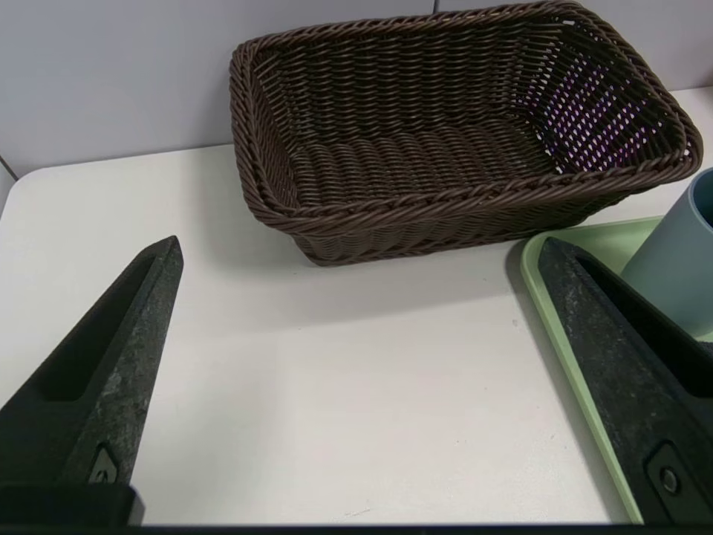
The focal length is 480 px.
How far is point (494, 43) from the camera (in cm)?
40.2
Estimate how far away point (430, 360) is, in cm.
33.0
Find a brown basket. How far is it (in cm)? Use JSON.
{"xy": [445, 131], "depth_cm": 44.7}
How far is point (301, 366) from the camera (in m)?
0.332
